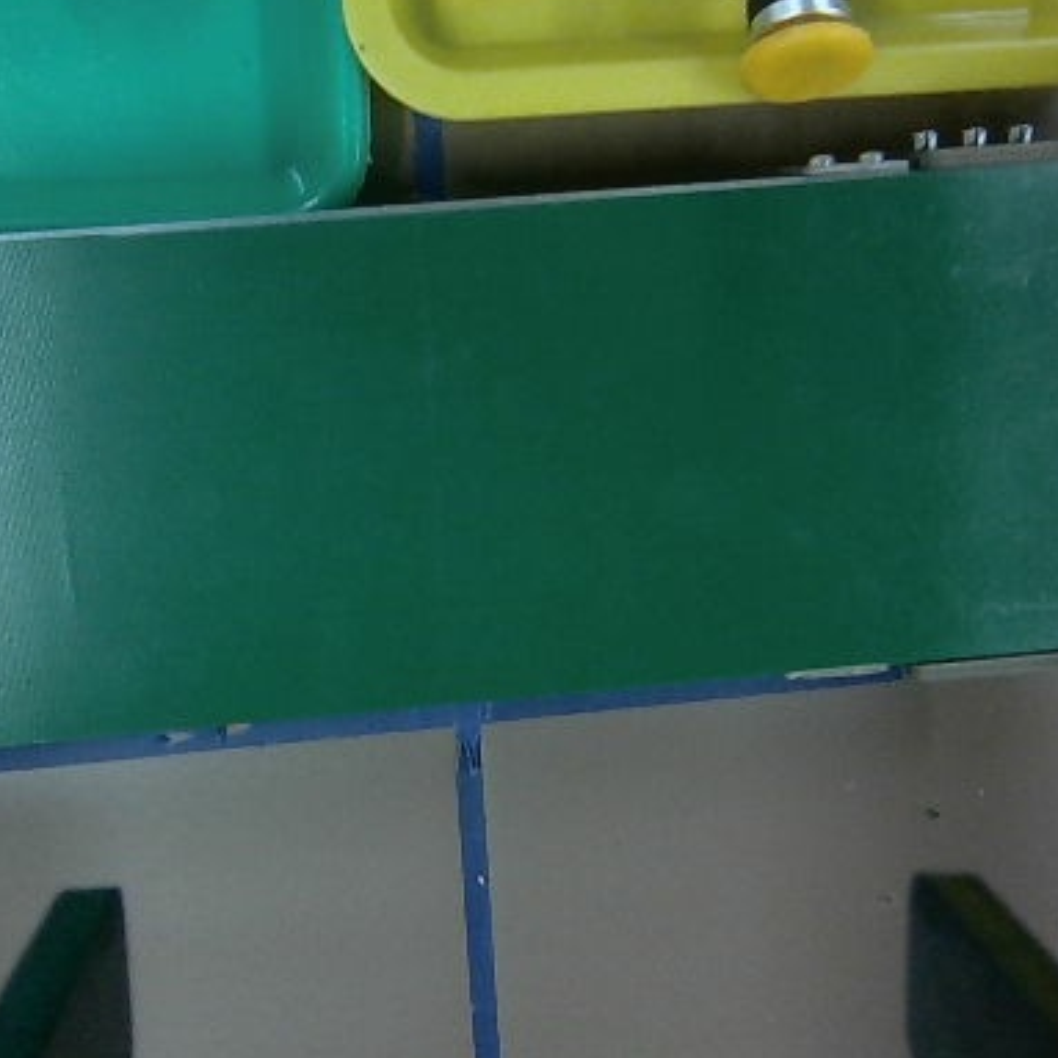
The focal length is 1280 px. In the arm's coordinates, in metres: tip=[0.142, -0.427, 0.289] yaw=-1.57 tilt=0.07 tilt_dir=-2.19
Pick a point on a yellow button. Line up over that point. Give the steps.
Yellow button: pixel (810, 59)
Going straight down, the gripper lands at: (414, 530)
Offset right in the picture ≈ 0.119 m
Offset up in the picture ≈ 0.135 m
Picture right, in the arm's axes = (cos(yaw), sin(yaw)) = (cos(-1.57), sin(-1.57)) = (0.001, -1.000)
Picture up, in the arm's axes = (-sin(yaw), cos(yaw)) = (1.000, 0.001)
Move = offset right × picture right + offset up × picture up = 0.119 × (0.001, -1.000) + 0.135 × (1.000, 0.001) = (0.135, -0.119) m
Target = tip + move = (0.142, -0.427) + (0.135, -0.119) = (0.277, -0.546) m
Length of the move = √(0.135² + (-0.119)²) = 0.180 m
Already lined up (within 0.02 m)? 0.180 ≥ 0.02, so no
